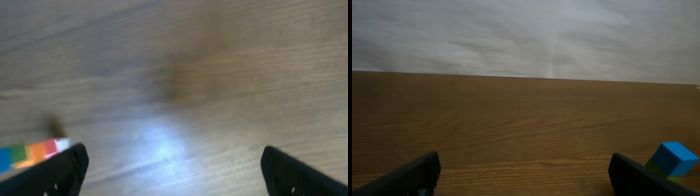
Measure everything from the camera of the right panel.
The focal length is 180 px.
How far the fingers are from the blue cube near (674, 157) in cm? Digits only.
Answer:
20.4
